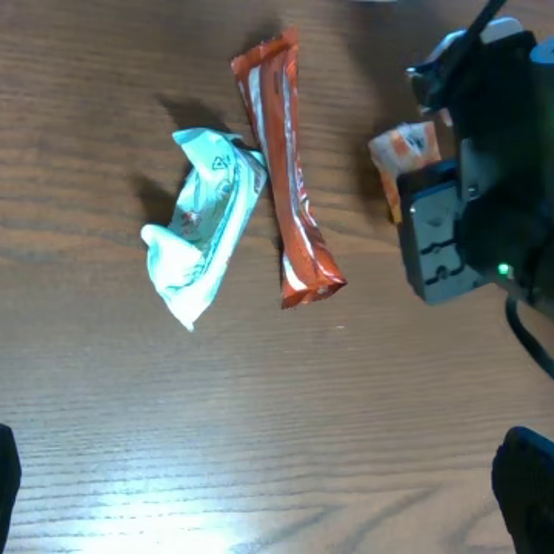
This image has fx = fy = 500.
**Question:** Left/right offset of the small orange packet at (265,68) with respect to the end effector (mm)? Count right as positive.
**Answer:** 8

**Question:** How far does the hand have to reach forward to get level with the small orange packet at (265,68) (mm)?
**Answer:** 272

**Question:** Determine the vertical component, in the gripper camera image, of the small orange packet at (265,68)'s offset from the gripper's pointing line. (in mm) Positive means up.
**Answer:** 52

